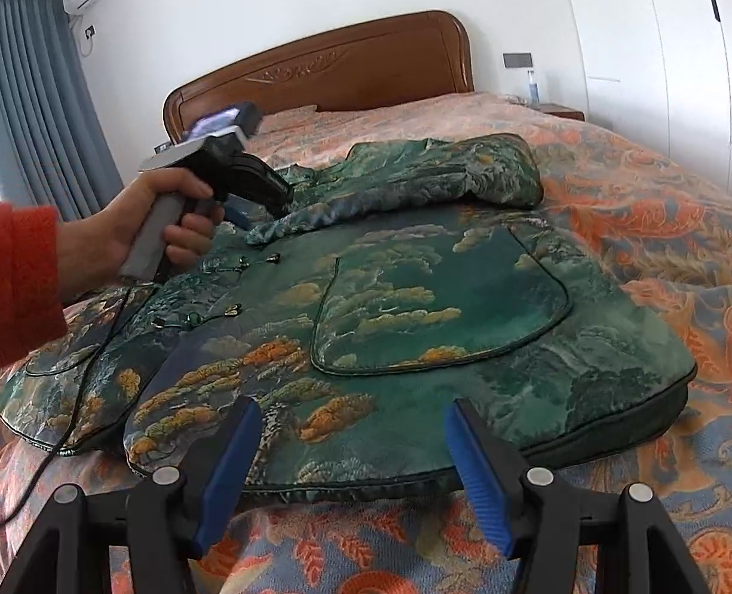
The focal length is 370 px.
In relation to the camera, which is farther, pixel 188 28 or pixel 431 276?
pixel 188 28

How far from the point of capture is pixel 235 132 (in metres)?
0.286

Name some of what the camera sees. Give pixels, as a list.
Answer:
- bed [718, 280]

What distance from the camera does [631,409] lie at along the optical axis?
3.91 inches

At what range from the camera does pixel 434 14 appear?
57.97 inches

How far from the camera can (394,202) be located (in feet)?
1.123

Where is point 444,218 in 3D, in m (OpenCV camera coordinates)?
(0.067, -0.066, 0.304)

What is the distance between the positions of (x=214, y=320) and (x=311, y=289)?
7.2 cm

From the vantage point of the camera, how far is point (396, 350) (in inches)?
6.57

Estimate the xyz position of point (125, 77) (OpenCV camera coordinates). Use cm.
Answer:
(-152.8, -141.9, 166.6)

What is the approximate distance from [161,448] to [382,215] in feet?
0.887

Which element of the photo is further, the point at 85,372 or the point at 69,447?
the point at 85,372

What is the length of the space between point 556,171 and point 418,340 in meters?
0.372

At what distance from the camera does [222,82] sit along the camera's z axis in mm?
1662

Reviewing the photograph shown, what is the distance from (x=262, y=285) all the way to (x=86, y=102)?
2586 mm

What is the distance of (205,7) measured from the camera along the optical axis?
1479 mm

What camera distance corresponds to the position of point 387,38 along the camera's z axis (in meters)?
1.547
